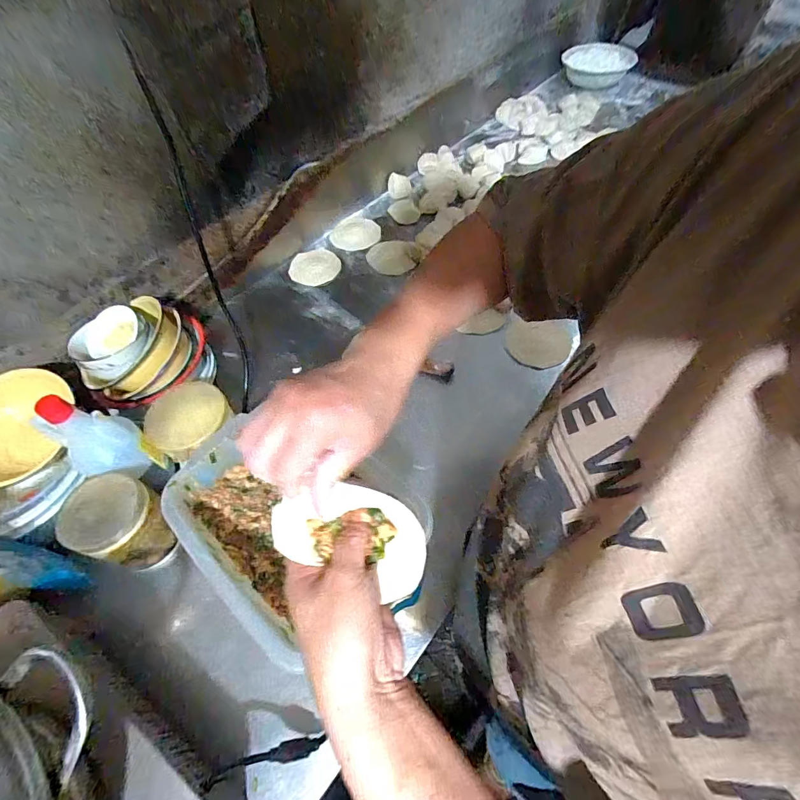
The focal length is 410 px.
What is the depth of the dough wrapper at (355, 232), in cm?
94.4
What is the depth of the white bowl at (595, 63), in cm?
122.1
